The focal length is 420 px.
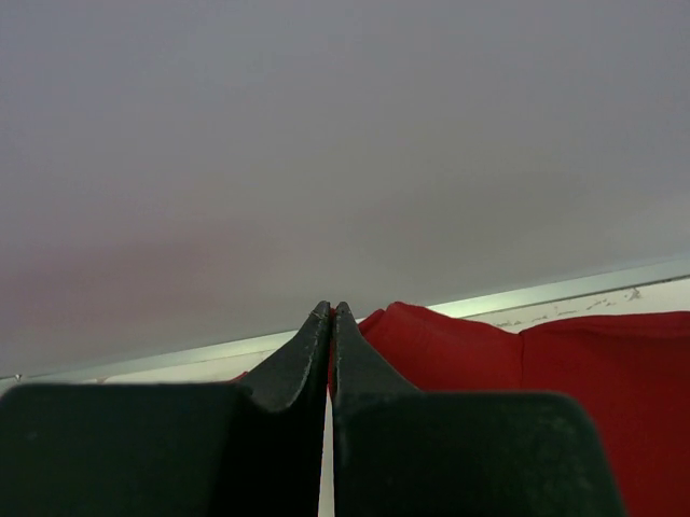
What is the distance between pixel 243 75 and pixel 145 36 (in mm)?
39

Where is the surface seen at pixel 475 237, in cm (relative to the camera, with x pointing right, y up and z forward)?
(10.2, 2.0, 34.6)

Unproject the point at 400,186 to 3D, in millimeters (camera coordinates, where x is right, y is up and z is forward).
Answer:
(31, 48, 268)

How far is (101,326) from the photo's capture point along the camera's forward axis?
1.148ft

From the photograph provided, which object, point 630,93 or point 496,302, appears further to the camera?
point 496,302

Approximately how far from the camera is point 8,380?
1.306 feet

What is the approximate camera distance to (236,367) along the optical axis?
1.343 ft

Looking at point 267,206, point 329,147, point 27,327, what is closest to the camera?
point 329,147

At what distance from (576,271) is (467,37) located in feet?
1.165

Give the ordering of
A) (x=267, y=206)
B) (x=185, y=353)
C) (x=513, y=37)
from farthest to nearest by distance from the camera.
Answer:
(x=185, y=353)
(x=267, y=206)
(x=513, y=37)

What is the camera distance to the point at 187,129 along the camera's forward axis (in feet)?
0.654

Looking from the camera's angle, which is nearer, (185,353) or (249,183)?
(249,183)

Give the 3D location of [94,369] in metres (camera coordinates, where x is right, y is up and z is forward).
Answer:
(-0.251, -0.105, 0.405)

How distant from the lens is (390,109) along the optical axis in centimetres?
21.2

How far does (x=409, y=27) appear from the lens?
176 mm

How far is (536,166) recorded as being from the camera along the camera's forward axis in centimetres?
27.8

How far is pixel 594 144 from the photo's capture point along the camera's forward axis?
27.0 cm

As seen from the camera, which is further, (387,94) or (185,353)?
(185,353)

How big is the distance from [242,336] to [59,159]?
0.259m

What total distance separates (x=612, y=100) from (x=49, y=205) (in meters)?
0.318

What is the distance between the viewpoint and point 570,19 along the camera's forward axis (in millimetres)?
188

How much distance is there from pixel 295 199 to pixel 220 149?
5.9 centimetres

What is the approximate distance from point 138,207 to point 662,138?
1.105 feet
